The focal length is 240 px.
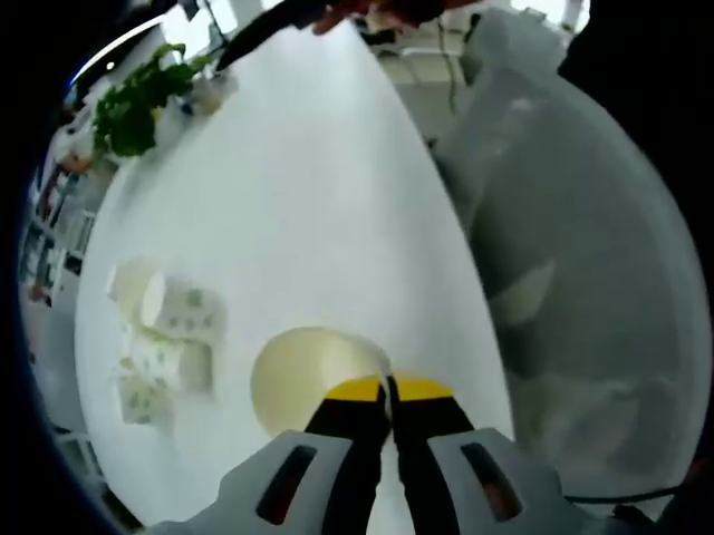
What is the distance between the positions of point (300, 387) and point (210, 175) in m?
0.37

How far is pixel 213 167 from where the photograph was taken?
0.950 ft

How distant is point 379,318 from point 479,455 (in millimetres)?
150

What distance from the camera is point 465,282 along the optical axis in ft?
0.66

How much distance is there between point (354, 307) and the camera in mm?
201

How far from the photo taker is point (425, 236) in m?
0.22

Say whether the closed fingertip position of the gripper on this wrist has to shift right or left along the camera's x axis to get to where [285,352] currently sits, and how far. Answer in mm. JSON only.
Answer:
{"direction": "left", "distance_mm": 42}

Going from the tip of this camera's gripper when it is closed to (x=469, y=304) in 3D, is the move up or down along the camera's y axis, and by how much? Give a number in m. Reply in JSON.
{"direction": "up", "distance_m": 0.024}

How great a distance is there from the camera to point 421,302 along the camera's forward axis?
198 mm

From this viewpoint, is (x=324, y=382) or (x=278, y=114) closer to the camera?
(x=324, y=382)

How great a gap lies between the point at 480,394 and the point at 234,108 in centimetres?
66.1

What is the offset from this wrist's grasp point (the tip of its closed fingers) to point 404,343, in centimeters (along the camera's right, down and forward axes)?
(2.1, 0.6, 6.4)

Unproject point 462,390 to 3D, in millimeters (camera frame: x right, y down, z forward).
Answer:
(66, 96, 171)

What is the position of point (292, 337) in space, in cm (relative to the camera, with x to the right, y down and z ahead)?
(-4.1, 2.9, 10.2)

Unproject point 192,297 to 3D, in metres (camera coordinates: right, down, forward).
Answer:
(-0.169, 0.021, 0.162)

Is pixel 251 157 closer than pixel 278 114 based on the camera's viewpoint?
Yes

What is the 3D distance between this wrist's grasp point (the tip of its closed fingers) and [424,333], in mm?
75

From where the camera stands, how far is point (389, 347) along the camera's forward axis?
0.19 m

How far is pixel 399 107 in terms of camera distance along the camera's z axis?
291mm

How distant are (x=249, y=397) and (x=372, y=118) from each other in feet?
1.22

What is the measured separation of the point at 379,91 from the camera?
1.027 ft

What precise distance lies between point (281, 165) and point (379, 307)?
0.22 meters

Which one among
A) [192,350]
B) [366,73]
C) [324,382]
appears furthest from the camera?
[366,73]

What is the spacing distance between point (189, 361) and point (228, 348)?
0.05 meters

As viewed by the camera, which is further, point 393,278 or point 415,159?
point 415,159

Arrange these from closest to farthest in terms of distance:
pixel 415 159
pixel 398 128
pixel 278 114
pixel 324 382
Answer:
pixel 324 382, pixel 415 159, pixel 398 128, pixel 278 114

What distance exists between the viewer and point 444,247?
21.3cm
